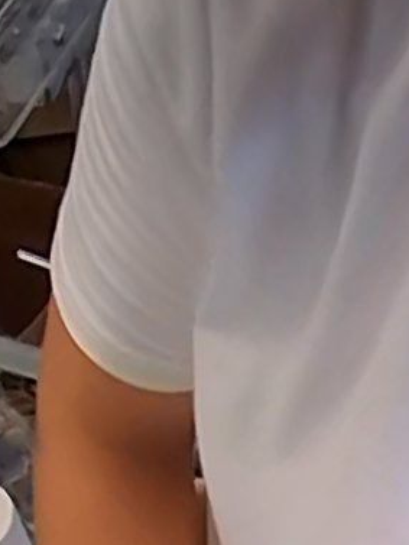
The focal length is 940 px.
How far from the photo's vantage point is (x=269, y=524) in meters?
0.27

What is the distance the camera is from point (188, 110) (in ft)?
0.81

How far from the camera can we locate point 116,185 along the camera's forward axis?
0.981 ft

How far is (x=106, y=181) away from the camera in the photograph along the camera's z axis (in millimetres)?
303

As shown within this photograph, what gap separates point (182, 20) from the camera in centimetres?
24.1

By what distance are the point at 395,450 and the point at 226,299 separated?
0.215ft

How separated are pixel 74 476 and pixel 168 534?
0.170 feet

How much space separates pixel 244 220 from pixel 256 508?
0.283 ft

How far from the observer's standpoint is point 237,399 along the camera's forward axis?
0.28 metres

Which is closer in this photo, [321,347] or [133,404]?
[321,347]

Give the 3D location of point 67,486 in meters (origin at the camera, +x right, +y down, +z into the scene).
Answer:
(-0.057, 0.089, 0.386)

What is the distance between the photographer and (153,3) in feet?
0.82

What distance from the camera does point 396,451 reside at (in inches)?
9.48

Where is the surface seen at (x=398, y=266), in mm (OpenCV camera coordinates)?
(46, -1, 231)

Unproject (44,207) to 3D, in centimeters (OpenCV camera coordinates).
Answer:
(-18.2, -7.4, 105.6)

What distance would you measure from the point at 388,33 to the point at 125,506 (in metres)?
0.24

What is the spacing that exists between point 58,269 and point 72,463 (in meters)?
0.09

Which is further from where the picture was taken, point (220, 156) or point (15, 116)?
point (15, 116)

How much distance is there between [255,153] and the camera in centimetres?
24.0

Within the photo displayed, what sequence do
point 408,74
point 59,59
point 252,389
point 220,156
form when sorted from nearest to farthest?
point 408,74, point 220,156, point 252,389, point 59,59

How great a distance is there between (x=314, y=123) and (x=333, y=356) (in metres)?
0.06

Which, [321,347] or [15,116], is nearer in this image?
[321,347]

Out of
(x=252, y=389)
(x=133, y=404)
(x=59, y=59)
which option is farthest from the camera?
(x=59, y=59)
